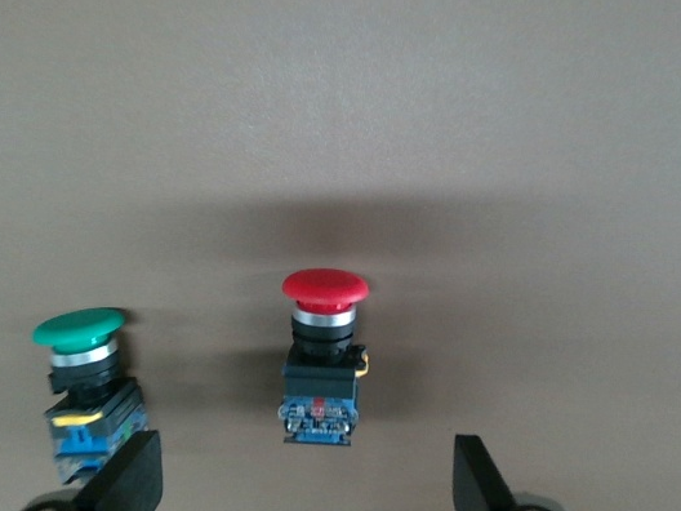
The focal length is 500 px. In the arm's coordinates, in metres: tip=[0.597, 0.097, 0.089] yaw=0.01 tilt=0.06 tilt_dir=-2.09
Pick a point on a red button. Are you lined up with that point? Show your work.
Red button: pixel (326, 347)
Spot straight below the gripper: (324, 373)
Gap right in the image ≈ 0.001 m
Gap up in the image ≈ 0.012 m
Image right, in the arm's axes = (cos(yaw), sin(yaw)) = (cos(0.01), sin(0.01)) = (1.000, 0.010)
Image up, in the arm's axes = (-sin(yaw), cos(yaw)) = (-0.010, 1.000)
Move = gap right * image right + gap up * image up = 0.001 * (1.000, 0.010) + 0.012 * (-0.010, 1.000) = (0.001, 0.012) m
Goal = tip + move = (0.597, 0.097) + (0.001, 0.012) = (0.598, 0.109) m
Distance to move = sqrt(0.001^2 + 0.012^2) = 0.012 m
Lined up (within 0.02 m)? 0.012 < 0.02, so yes
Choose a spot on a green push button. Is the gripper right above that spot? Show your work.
Green push button: pixel (84, 380)
Spot straight below the gripper: (324, 373)
Gap right in the image ≈ -0.111 m
Gap up in the image ≈ -0.003 m
Image right, in the arm's axes = (cos(yaw), sin(yaw)) = (cos(0.01), sin(0.01)) = (1.000, 0.010)
Image up, in the arm's axes = (-sin(yaw), cos(yaw)) = (-0.010, 1.000)
Move = gap right * image right + gap up * image up = -0.111 * (1.000, 0.010) + (-0.003) * (-0.010, 1.000) = (-0.111, -0.004) m
Goal = tip + move = (0.597, 0.097) + (-0.111, -0.004) = (0.486, 0.093) m
Distance to move = sqrt((-0.111)^2 + (-0.004)^2) = 0.111 m
Lined up (within 0.02 m)? 0.111 >= 0.02, so no
